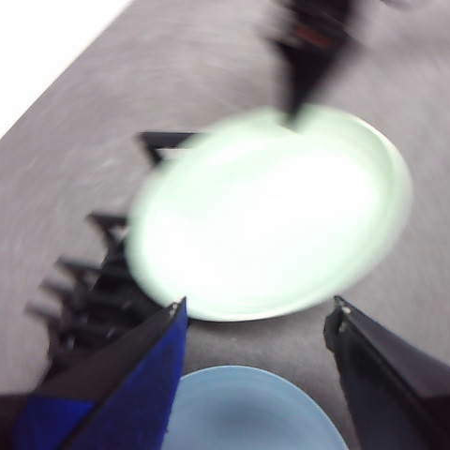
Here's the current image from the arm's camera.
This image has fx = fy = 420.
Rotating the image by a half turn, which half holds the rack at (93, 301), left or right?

right

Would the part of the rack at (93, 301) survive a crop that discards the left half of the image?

no

